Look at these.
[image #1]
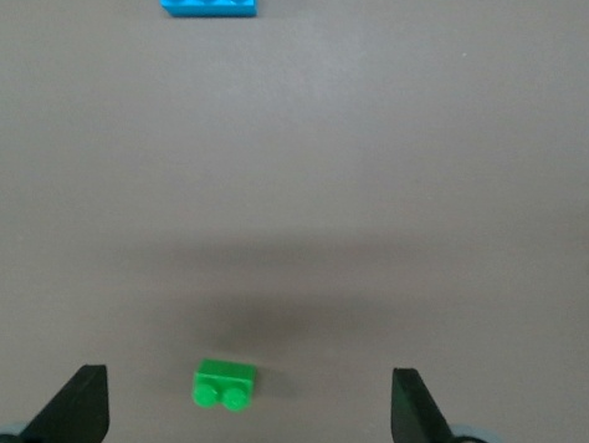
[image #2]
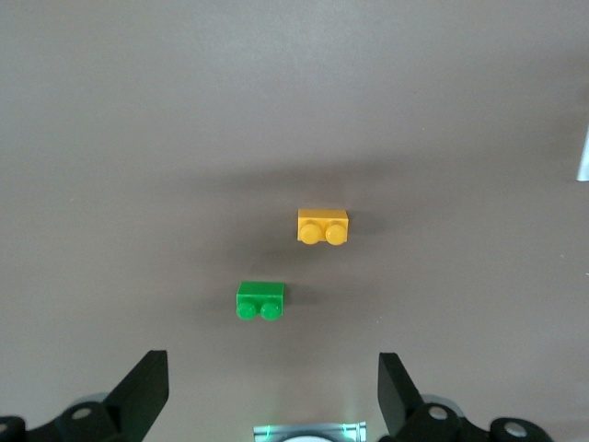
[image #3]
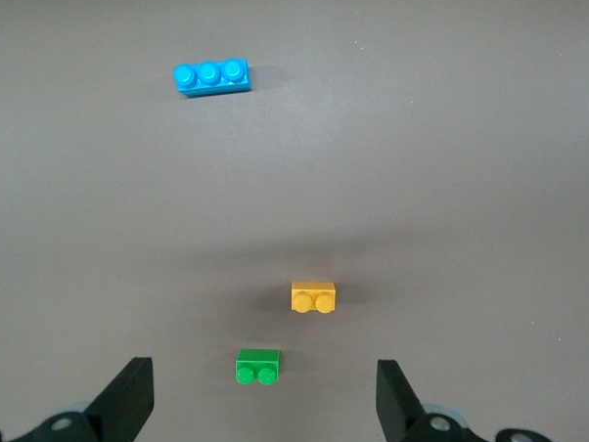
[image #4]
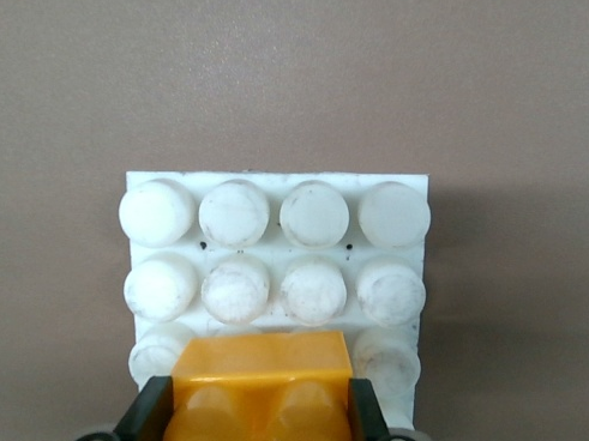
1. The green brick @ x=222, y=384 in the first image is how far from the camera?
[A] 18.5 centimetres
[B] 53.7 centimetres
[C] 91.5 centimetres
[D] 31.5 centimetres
[B] 53.7 centimetres
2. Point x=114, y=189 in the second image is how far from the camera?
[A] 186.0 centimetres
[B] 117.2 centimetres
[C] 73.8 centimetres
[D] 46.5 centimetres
[D] 46.5 centimetres
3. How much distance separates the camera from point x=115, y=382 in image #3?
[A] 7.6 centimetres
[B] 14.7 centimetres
[B] 14.7 centimetres
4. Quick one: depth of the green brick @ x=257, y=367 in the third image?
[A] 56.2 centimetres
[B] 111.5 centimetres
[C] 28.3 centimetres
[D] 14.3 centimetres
[A] 56.2 centimetres
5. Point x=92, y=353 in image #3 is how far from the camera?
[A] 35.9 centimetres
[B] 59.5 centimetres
[B] 59.5 centimetres
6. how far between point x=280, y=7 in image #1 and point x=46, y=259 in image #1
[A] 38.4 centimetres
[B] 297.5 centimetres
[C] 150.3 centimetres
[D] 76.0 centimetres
[A] 38.4 centimetres
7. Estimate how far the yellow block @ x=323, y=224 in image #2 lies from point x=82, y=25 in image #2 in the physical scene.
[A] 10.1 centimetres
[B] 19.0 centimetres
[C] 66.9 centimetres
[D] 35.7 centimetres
[D] 35.7 centimetres
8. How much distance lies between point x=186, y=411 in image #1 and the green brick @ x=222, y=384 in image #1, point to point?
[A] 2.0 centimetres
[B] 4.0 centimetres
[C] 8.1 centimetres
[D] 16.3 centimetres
[C] 8.1 centimetres
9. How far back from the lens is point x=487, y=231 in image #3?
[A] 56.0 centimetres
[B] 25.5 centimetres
[A] 56.0 centimetres
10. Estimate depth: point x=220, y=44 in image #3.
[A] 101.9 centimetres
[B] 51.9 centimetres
[B] 51.9 centimetres
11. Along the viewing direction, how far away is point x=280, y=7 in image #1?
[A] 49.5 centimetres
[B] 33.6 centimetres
[A] 49.5 centimetres
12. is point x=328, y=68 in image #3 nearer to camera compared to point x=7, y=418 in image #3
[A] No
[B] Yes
[B] Yes
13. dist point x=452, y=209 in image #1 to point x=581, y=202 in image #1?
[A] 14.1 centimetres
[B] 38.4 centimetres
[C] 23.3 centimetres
[A] 14.1 centimetres
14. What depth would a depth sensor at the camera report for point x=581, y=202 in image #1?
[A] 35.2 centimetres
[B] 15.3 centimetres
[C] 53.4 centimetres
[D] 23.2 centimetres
[C] 53.4 centimetres
